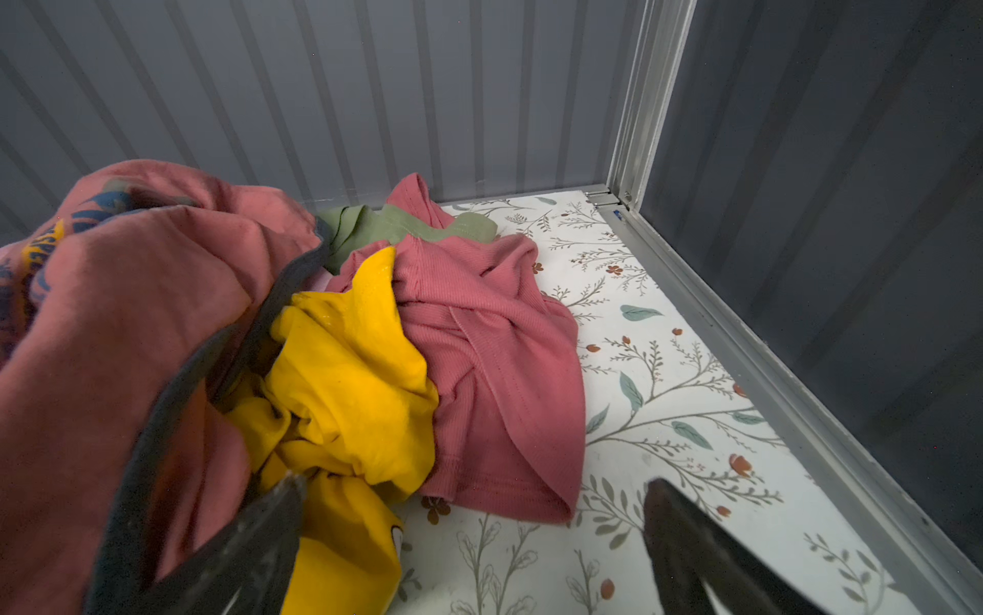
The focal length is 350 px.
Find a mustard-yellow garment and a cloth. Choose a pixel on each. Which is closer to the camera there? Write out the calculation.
Mustard-yellow garment: at (343, 426), depth ~ 15.7 cm
Cloth: at (493, 336), depth ~ 20.6 cm
Compare the depths: 15.7 < 20.6
Answer: mustard-yellow garment
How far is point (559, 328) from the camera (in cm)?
22.4
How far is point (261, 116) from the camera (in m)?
0.383
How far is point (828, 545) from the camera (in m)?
0.169
